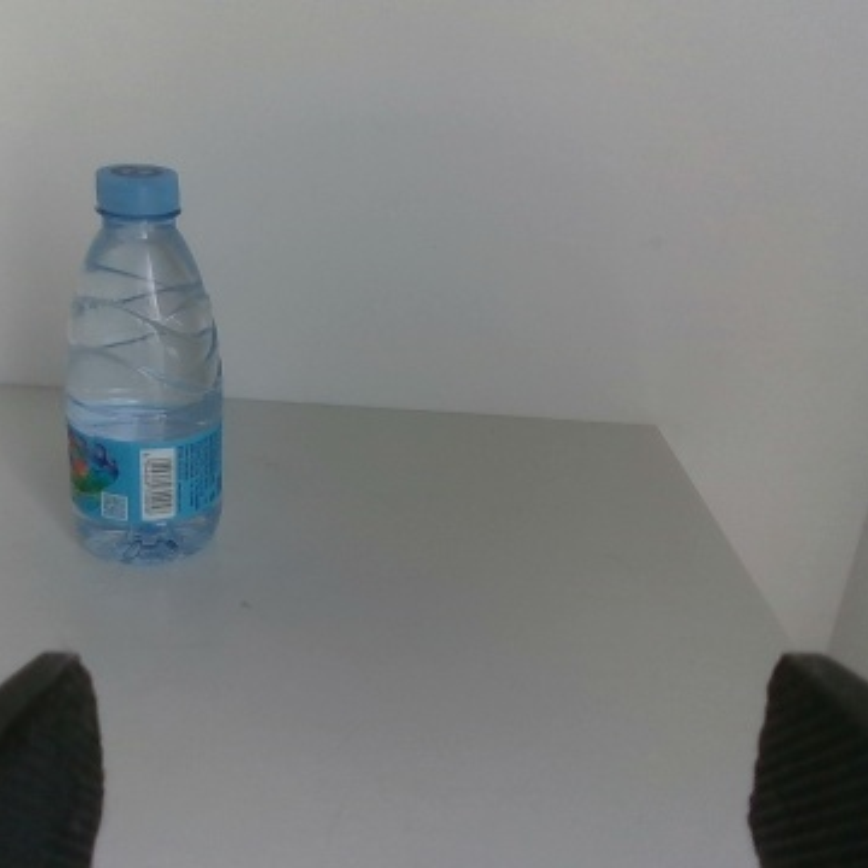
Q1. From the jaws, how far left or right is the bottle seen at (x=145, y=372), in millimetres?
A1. left by 106 millimetres

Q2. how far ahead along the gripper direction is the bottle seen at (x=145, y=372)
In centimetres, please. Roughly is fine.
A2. approx. 34 centimetres

